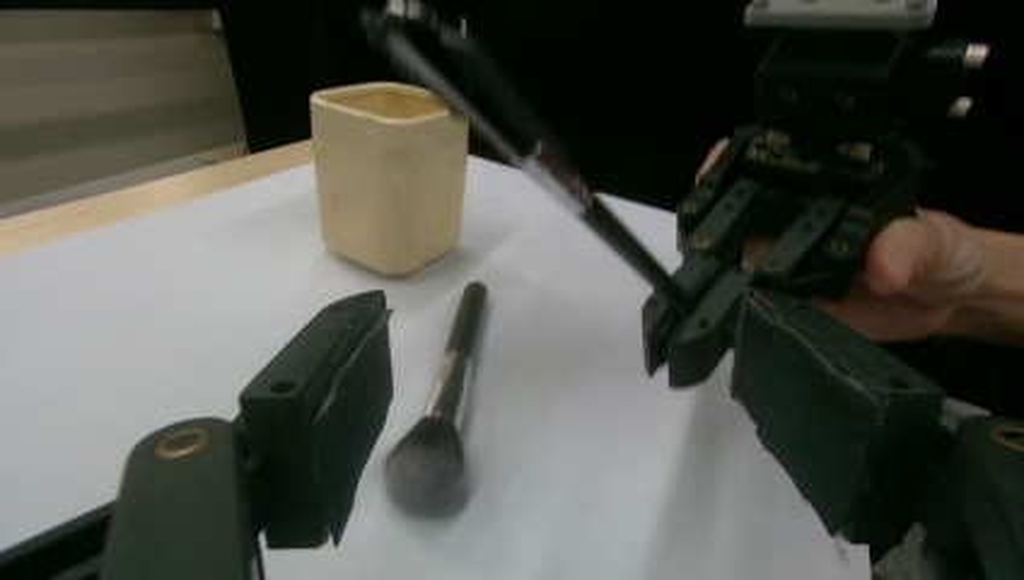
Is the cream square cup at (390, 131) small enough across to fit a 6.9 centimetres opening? No
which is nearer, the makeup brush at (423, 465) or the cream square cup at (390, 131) The makeup brush
